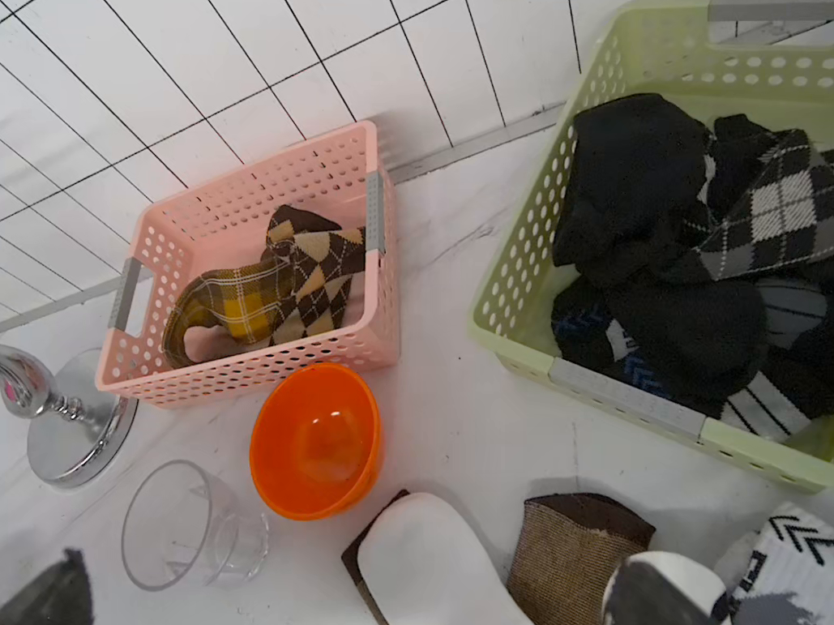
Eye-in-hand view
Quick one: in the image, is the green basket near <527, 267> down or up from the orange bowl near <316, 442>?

up

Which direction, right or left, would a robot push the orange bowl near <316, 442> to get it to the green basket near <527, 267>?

right

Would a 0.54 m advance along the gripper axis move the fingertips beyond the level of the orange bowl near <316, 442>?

yes

